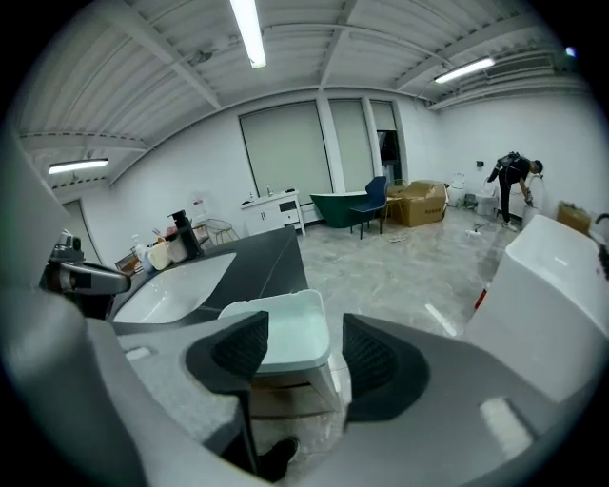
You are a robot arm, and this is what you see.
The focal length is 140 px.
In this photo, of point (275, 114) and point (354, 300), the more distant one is point (275, 114).
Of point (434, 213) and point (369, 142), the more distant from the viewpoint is point (369, 142).
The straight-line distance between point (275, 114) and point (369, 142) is 202 centimetres.
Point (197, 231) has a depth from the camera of 242 centimetres.
